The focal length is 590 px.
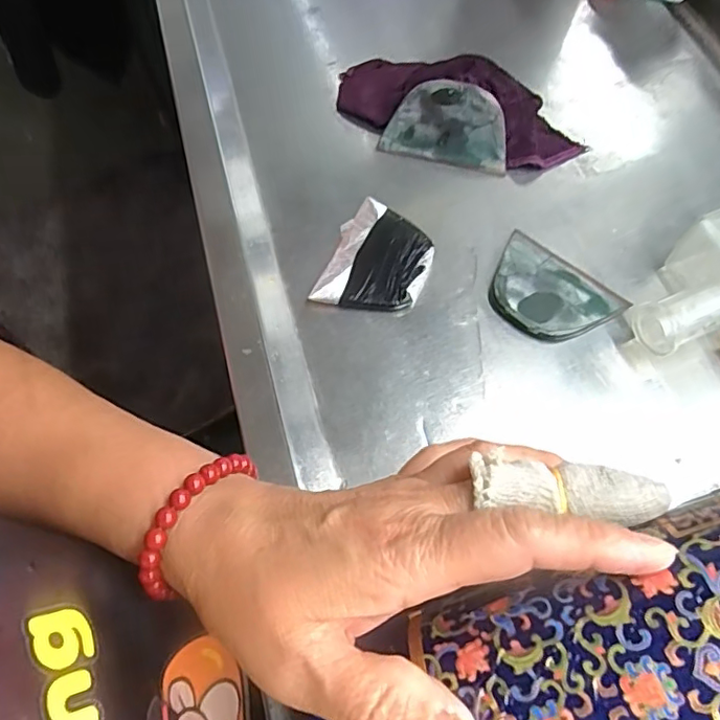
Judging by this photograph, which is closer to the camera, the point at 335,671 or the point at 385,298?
the point at 335,671

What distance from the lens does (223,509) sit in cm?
21.0

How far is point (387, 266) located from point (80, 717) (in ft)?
0.895

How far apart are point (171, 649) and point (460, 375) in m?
0.202

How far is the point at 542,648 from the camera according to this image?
0.575 ft

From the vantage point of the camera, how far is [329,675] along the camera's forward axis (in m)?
0.169

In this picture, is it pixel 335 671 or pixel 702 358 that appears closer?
pixel 335 671

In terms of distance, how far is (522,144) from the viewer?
0.417 meters

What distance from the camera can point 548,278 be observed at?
0.367 metres

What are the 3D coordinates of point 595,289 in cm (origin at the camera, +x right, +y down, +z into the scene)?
(14.7, -4.4, 36.8)

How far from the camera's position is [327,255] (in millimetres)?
380

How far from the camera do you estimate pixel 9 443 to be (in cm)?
24.5

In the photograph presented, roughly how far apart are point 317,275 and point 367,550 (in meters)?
0.222

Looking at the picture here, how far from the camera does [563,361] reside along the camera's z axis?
348 millimetres

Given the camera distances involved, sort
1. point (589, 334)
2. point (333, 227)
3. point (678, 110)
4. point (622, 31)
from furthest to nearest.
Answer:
point (622, 31) > point (678, 110) > point (333, 227) > point (589, 334)

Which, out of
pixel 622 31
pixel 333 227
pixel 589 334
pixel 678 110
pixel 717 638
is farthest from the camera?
pixel 622 31

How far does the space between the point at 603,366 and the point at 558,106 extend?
0.696 ft

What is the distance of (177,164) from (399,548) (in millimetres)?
1086

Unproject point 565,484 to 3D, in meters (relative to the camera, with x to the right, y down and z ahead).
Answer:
(0.070, 0.042, 0.200)

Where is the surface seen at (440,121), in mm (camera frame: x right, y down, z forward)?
(56, -168, 417)

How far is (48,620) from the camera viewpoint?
184 mm

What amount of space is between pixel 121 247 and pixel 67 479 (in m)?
0.971

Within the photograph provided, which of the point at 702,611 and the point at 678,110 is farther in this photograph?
the point at 678,110
